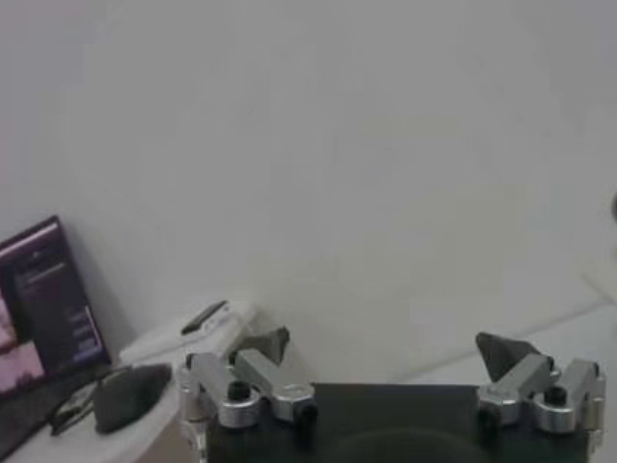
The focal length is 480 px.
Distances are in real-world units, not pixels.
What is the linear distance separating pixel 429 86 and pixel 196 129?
34.4 cm

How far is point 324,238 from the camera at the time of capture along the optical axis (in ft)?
2.33

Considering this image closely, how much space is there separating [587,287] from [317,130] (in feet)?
1.43

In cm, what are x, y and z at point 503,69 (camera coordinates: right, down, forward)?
(25.5, -21.1, 59.5)

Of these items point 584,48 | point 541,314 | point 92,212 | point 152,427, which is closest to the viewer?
point 152,427

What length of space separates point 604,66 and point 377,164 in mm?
318

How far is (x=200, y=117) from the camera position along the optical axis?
721 millimetres

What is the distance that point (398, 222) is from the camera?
67.6cm

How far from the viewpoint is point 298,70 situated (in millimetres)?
668

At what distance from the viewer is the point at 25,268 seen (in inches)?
32.57

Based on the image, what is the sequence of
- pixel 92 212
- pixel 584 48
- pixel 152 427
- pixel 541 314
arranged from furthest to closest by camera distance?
pixel 92 212 > pixel 541 314 > pixel 584 48 > pixel 152 427

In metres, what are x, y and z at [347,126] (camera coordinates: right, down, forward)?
(0.056, -0.147, 0.666)

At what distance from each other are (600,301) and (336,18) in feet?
1.74

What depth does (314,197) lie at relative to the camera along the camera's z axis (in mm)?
701

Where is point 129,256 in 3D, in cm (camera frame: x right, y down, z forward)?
(-28.2, 3.9, 80.2)

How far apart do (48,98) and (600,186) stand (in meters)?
0.82

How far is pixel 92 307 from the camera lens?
2.653 feet

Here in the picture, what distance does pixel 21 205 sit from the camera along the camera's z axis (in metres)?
0.83

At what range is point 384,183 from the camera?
0.67 m

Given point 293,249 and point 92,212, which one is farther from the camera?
point 92,212

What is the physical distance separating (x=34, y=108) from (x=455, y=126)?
645 millimetres

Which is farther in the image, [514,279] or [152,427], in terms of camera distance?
[514,279]

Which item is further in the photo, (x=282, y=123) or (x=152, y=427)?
(x=282, y=123)
